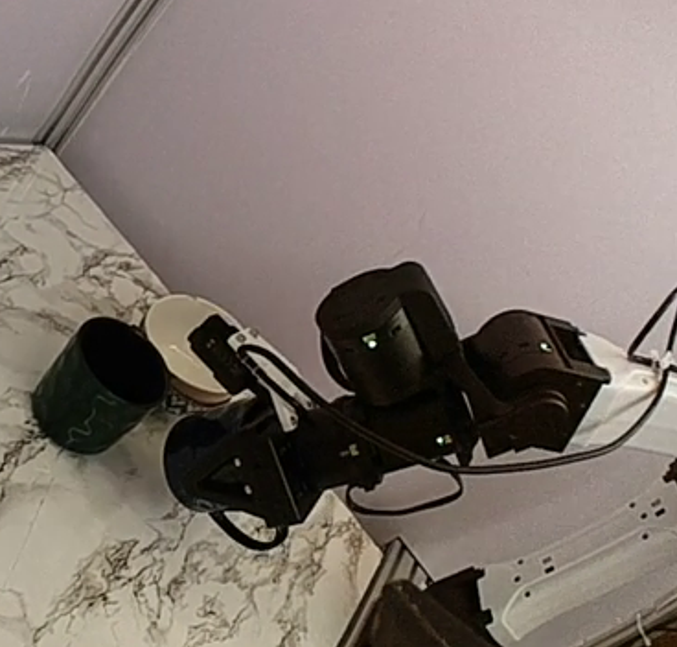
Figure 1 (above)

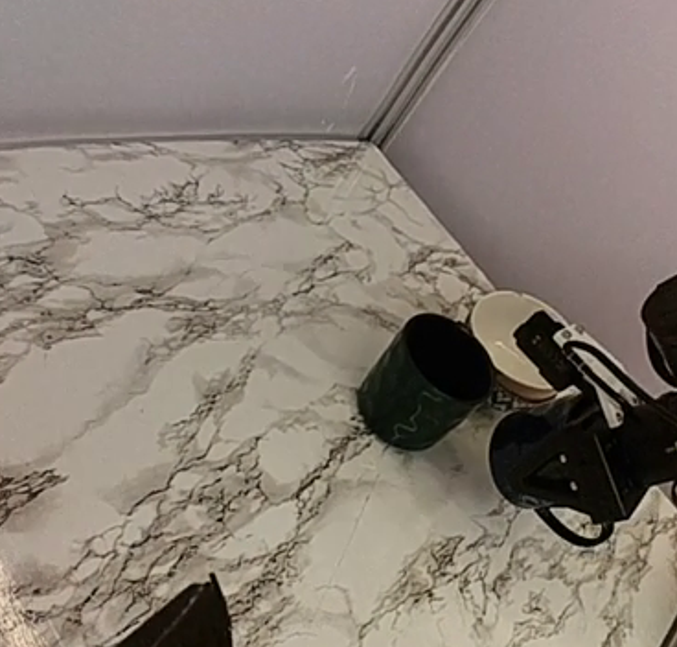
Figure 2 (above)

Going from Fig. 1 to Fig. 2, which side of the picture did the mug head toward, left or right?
Right.
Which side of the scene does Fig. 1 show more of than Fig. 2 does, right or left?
Right.
